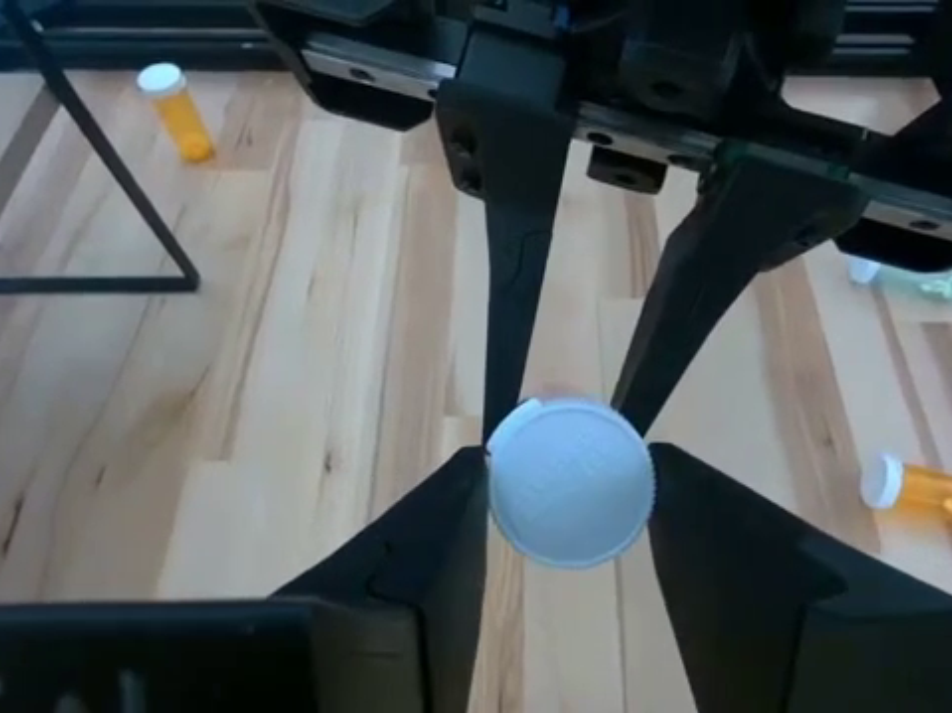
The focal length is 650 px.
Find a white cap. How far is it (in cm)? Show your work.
Location: (571, 465)
Opposite edges: (571, 400), (571, 567)
Size in pixels = 567 - 400 = 167 px
Actual size ≈ 2.6 cm
Distance from the camera = focal length * actual size / size in pixels = 650 * 2.6 / 167 = 10.1 cm
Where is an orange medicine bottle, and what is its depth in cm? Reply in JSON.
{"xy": [161, 80], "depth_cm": 39.9}
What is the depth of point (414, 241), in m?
0.413
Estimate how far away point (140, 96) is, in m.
0.484
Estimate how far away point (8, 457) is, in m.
0.337
